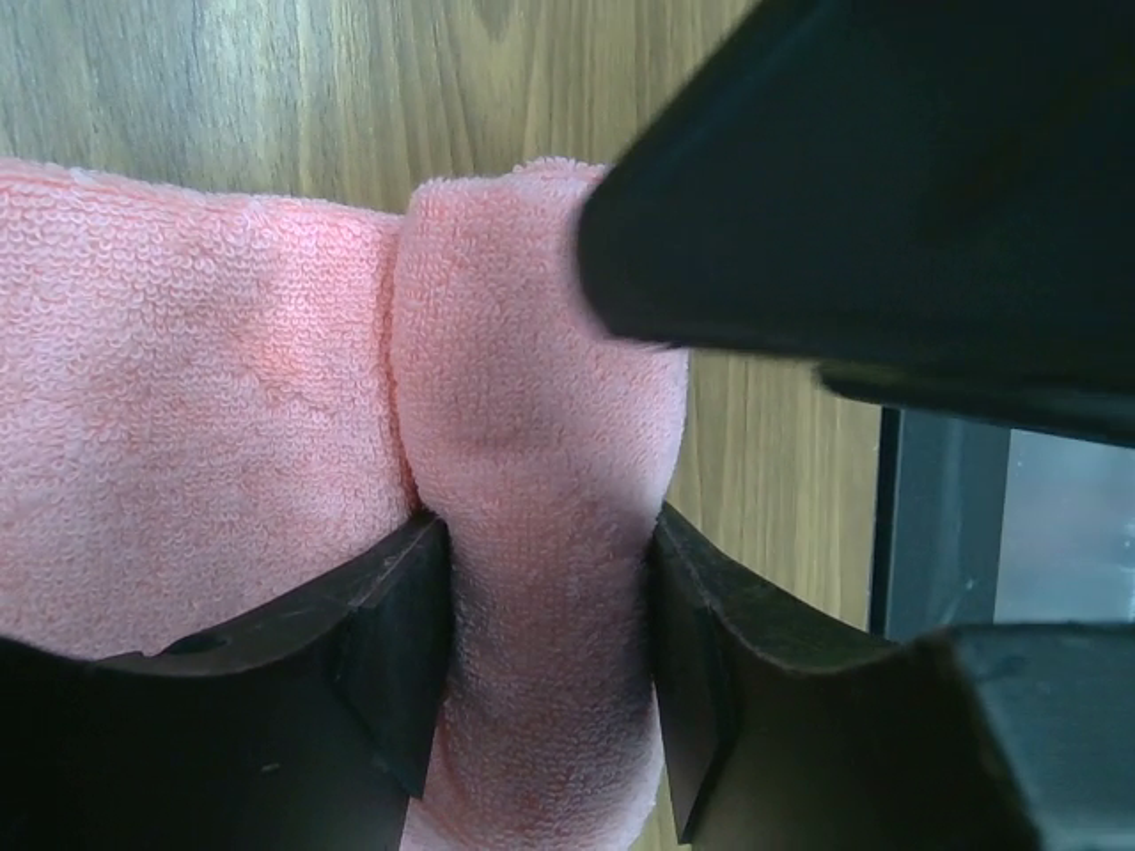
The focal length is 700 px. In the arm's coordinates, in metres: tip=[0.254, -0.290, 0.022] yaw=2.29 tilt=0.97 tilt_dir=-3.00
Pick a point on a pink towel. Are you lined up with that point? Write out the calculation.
Pink towel: pixel (242, 380)
Spot straight below the gripper: (507, 499)
Error right in the image ≈ -0.057 m
Error up in the image ≈ 0.030 m
Image right, in the arm's axes = (cos(yaw), sin(yaw)) = (cos(2.29), sin(2.29)) = (-0.659, 0.752)
Image up, in the arm's axes = (-sin(yaw), cos(yaw)) = (-0.752, -0.659)
Move = error right × image right + error up × image up = -0.057 × (-0.659, 0.752) + 0.030 × (-0.752, -0.659) = (0.015, -0.063) m
Target = tip + move = (0.254, -0.290) + (0.015, -0.063) = (0.269, -0.353) m
Length of the move = √(0.015² + (-0.063)²) = 0.065 m
Lined up (within 0.02 m)? 0.065 ≥ 0.02, so no
